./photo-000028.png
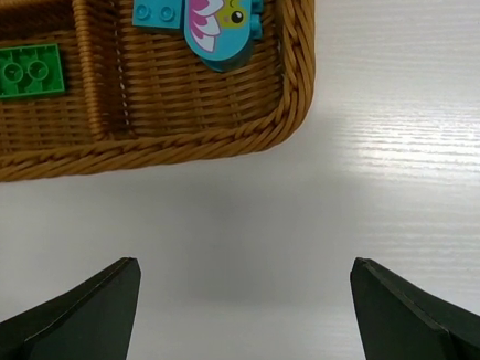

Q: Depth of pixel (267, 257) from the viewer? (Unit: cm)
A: Roughly 30.1 cm.
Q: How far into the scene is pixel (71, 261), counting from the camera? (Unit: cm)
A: Roughly 33.0 cm.
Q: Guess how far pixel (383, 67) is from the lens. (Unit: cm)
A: Roughly 27.9 cm.
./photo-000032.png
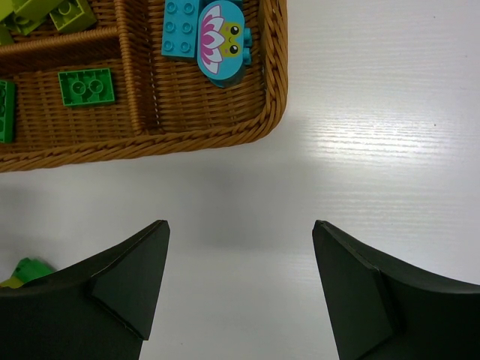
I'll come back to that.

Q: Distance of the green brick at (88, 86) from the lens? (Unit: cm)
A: Roughly 28.9 cm.
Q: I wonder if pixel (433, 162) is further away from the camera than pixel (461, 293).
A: Yes.
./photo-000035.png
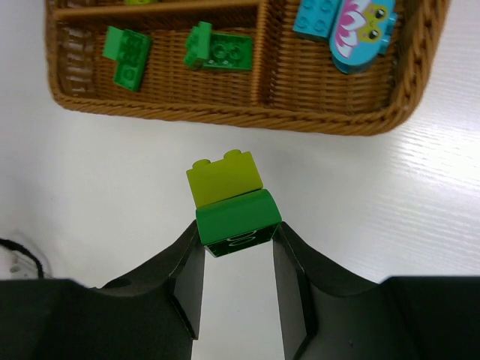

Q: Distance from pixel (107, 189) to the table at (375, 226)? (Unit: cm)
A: Roughly 35.0 cm.
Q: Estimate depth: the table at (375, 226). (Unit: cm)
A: Roughly 28.0 cm.
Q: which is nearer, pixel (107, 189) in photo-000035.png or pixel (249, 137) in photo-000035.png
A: Pixel (249, 137) in photo-000035.png.
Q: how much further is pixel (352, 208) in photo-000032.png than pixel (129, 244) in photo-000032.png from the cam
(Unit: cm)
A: Roughly 17.7 cm.
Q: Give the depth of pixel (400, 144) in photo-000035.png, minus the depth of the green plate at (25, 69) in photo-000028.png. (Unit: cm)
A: -4.0 cm.
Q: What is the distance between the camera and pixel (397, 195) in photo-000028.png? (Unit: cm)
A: Roughly 28.2 cm.
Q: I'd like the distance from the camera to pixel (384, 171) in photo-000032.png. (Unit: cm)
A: Roughly 27.6 cm.
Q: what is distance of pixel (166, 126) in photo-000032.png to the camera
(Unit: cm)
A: Roughly 29.7 cm.
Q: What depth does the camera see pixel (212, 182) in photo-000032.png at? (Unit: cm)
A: Roughly 30.3 cm.
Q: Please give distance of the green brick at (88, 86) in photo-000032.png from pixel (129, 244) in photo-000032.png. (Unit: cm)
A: Roughly 24.4 cm.
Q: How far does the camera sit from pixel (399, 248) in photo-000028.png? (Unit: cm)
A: Roughly 28.4 cm.
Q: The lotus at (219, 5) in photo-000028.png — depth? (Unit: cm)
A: Roughly 25.2 cm.
